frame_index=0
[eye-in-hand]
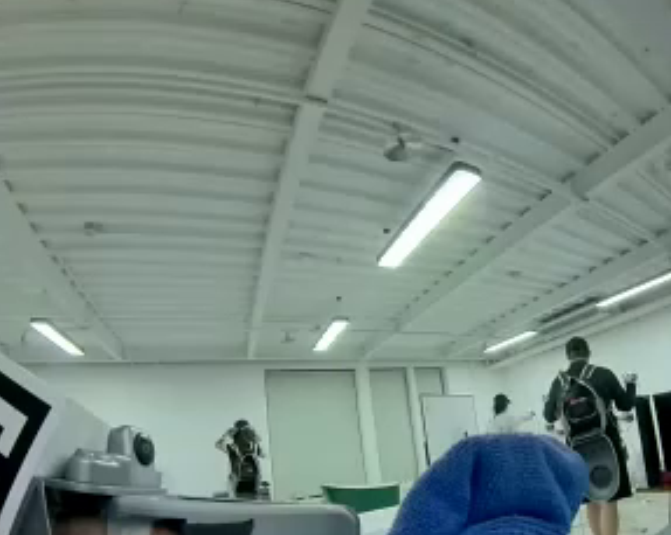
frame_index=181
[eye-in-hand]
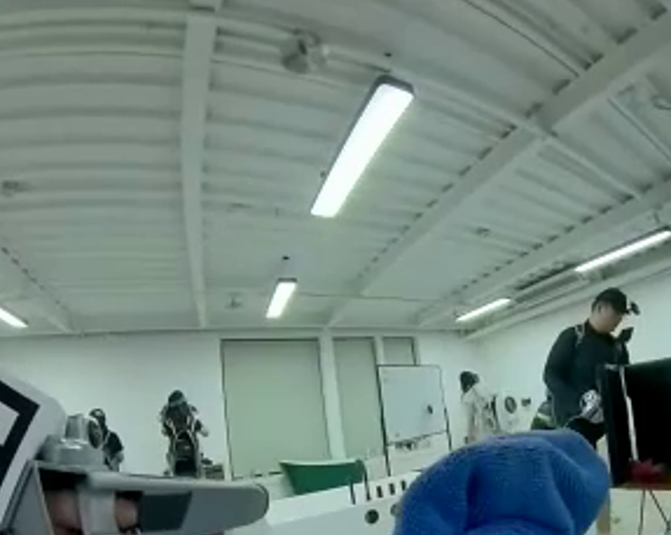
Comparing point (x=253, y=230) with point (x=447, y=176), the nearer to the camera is point (x=447, y=176).
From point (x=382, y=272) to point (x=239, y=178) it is 1.95 meters.
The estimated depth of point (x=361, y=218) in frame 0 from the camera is 2.96 meters.
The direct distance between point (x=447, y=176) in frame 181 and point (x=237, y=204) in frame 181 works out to 1.71 meters.
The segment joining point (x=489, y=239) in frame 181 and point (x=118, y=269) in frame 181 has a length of 4.07 meters.
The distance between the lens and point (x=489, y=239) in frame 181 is 3.76 meters.
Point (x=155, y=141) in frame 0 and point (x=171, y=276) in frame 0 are 1.76 meters apart.
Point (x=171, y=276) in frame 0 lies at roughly 3.61 meters from the camera.
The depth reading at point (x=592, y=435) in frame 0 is 1.74 meters.
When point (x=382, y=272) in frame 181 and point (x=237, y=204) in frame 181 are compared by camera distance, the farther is point (x=382, y=272) in frame 181.
